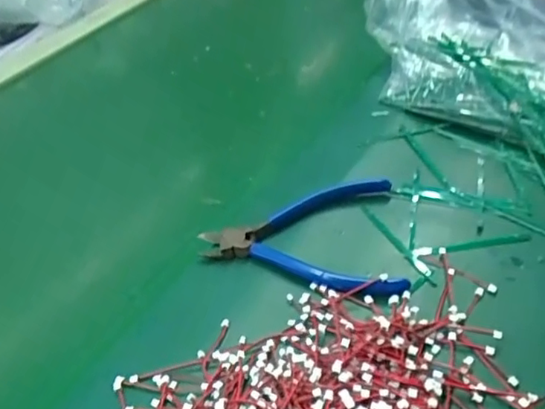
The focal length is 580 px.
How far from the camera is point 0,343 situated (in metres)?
1.043

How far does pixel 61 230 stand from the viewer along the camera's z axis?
3.398 feet

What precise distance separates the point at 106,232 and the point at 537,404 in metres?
0.879

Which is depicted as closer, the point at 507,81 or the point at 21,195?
the point at 507,81

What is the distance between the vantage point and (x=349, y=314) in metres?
0.366

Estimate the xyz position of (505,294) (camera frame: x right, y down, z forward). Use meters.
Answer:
(0.147, 0.056, 0.364)

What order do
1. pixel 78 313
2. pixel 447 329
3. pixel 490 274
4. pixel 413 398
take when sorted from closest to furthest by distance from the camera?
pixel 413 398, pixel 447 329, pixel 490 274, pixel 78 313

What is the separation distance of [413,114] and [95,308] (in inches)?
31.28

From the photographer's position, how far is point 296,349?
1.110ft

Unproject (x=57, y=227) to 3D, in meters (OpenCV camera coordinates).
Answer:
(-0.383, 0.042, 1.033)

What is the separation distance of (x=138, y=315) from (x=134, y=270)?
0.308ft

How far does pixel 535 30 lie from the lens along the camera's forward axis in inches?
18.55

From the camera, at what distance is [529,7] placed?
1.500ft

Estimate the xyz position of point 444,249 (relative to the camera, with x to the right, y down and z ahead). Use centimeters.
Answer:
(11.6, 3.0, 38.9)

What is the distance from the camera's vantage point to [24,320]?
1.051 m

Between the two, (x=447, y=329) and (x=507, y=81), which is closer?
(x=447, y=329)

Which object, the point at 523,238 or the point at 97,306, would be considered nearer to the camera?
the point at 523,238

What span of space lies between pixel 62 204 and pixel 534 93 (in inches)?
31.67

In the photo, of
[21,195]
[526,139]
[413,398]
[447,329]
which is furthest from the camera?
[21,195]

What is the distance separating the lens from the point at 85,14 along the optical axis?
853mm

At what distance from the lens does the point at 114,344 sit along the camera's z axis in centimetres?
111.5

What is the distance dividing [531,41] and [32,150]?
77.4 cm

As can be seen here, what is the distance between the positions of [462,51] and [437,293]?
0.243 metres
